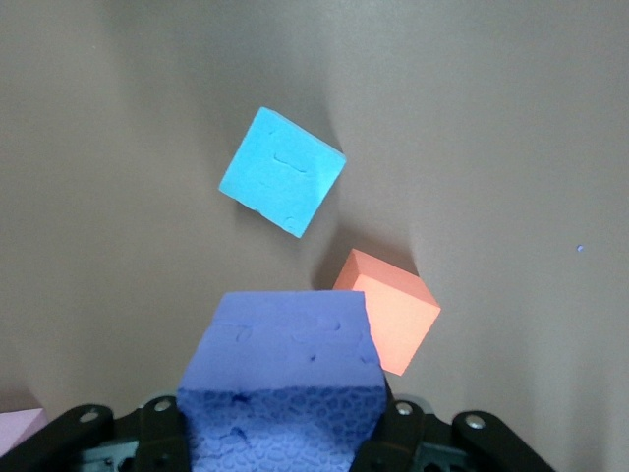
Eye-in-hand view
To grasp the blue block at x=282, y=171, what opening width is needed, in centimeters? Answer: It's about 6.0 centimeters across.
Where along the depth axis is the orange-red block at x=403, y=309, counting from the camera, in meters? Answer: I'd estimate 0.258 meters.
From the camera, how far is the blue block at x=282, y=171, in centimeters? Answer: It's 23.6 centimeters away.
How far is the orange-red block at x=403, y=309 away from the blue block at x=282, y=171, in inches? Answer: About 4.8 inches, straight-line.
